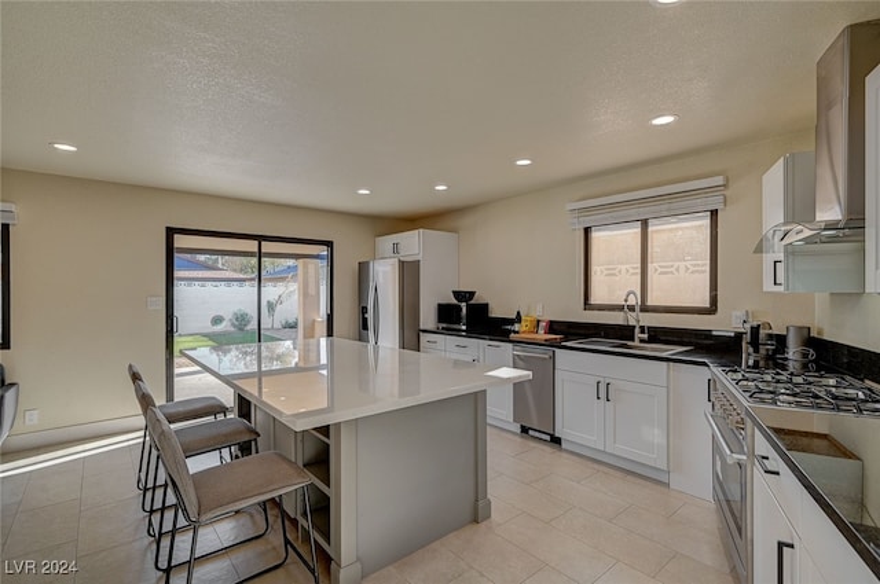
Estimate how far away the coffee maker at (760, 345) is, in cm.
264.8
